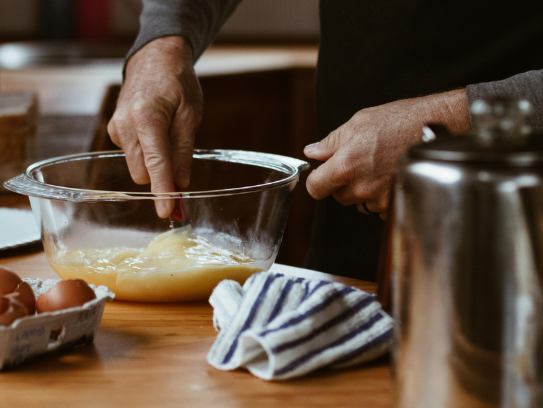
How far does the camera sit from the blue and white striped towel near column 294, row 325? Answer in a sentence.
In this image, the depth of the blue and white striped towel near column 294, row 325 is roughly 89 cm.

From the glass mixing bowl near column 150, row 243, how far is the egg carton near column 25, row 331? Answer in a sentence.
The glass mixing bowl near column 150, row 243 and the egg carton near column 25, row 331 are 26 cm apart.

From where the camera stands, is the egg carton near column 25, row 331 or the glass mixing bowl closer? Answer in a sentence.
Comparing how far the egg carton near column 25, row 331 and the glass mixing bowl are from the camera, the nearer is the egg carton.

